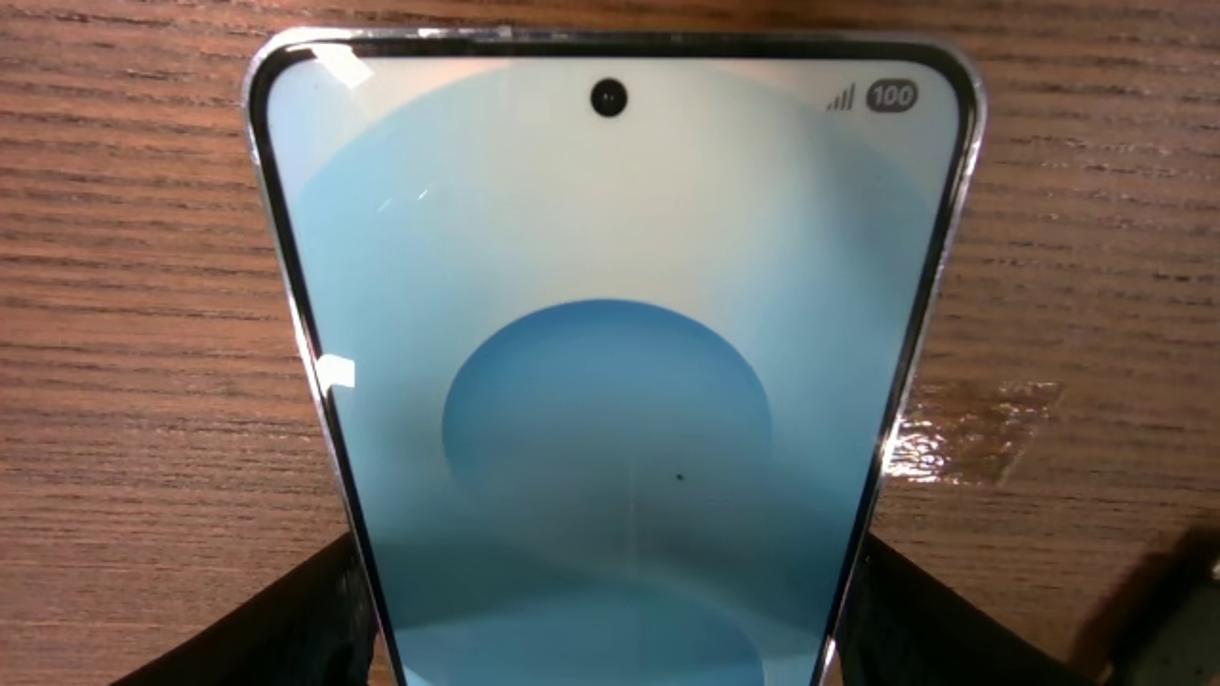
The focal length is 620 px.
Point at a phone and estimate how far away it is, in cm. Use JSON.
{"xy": [612, 225], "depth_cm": 6.4}
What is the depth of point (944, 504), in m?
0.095
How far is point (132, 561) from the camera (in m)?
0.100
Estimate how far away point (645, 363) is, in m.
0.071
